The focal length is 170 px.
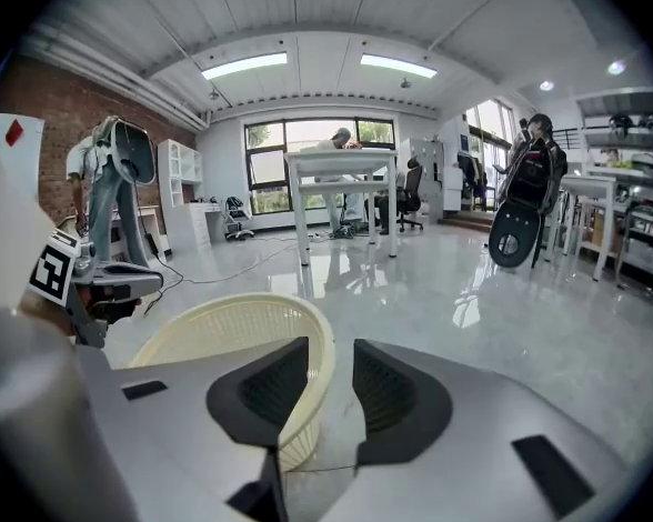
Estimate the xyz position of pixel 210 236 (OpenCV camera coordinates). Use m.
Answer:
(-2.447, -0.524, 3.150)

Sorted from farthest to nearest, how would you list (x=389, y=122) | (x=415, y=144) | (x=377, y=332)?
(x=389, y=122), (x=415, y=144), (x=377, y=332)

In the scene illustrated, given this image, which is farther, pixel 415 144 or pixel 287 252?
pixel 415 144

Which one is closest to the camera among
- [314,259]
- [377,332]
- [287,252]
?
[377,332]

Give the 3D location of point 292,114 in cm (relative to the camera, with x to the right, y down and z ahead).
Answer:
(-78.3, -327.1, 304.2)

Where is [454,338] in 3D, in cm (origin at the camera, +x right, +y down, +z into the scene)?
(40.8, 24.8, 42.9)

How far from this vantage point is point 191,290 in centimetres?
94.0

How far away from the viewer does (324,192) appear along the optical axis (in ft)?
4.081

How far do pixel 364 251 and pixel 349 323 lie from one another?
1.010 meters

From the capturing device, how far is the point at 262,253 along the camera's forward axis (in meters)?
1.728

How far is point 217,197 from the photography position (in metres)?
3.314

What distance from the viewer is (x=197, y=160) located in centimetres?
268.6

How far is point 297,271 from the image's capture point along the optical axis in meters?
1.137

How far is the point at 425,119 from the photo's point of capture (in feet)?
10.055

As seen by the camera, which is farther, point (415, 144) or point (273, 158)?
point (273, 158)

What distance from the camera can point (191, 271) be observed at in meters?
1.330

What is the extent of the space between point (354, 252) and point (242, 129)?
3.872 meters

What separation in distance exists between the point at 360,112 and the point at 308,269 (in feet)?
13.357

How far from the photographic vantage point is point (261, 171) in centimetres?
351.0

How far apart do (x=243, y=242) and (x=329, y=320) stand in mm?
2458

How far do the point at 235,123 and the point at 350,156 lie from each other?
3.737 meters

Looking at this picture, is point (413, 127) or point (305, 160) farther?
point (413, 127)

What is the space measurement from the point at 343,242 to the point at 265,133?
343.0cm
